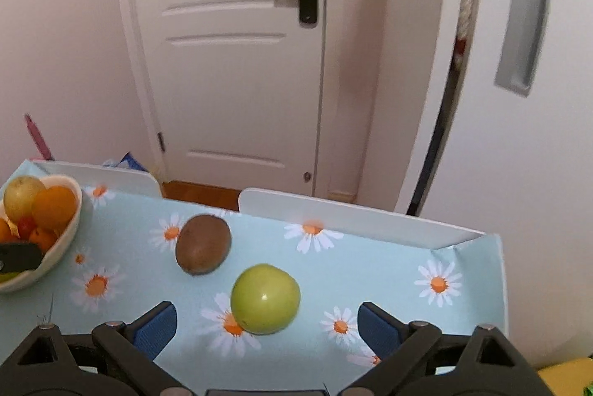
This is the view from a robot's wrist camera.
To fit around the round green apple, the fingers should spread 53 mm.
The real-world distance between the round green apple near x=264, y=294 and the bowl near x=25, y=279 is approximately 260 mm.
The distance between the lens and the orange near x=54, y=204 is 284 mm.
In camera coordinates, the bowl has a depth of 258 mm.
